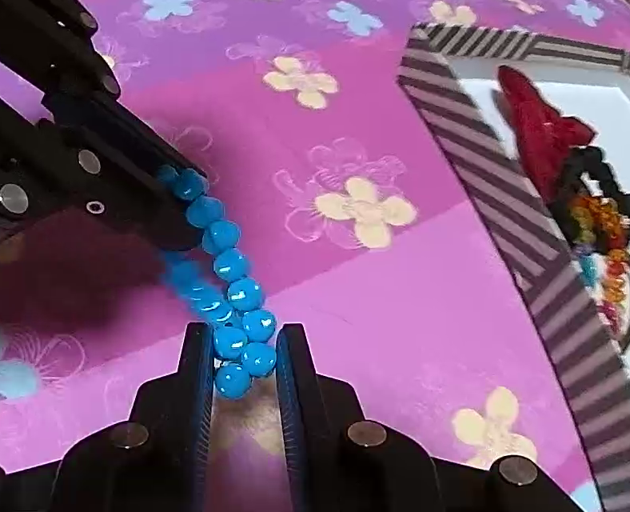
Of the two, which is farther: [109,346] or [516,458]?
[109,346]

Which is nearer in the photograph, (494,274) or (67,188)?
(67,188)

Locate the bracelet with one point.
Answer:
(230, 287)

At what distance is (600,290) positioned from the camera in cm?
20.3

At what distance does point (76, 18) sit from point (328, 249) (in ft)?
0.413

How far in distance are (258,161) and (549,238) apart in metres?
0.128

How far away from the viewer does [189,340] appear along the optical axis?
112 mm

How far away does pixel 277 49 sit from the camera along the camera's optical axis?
0.879 feet

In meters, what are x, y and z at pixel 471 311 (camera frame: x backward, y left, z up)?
(-0.193, -0.064, -0.023)

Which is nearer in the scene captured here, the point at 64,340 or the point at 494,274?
the point at 64,340

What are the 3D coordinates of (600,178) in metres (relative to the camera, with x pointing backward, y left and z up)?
(-0.214, -0.144, 0.035)

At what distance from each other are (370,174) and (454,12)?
19.7cm

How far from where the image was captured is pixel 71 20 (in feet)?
0.418

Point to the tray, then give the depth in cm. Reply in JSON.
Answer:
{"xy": [494, 199], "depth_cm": 20.8}

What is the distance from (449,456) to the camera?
0.158 meters

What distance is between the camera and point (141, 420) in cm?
8.5

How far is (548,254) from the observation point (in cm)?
17.9

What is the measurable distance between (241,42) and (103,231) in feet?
0.498

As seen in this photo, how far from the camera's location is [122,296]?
0.543 ft
